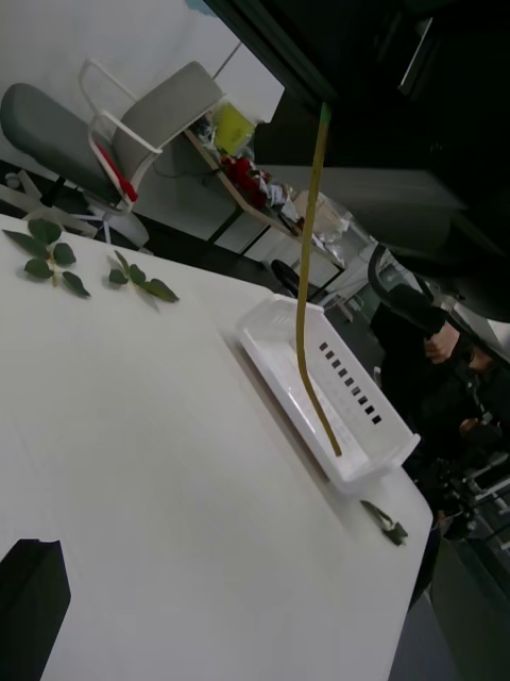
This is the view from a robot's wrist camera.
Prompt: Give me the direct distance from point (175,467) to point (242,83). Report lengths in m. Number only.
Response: 2.48

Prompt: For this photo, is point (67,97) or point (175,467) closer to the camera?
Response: point (175,467)

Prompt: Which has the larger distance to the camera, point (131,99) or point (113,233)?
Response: point (113,233)

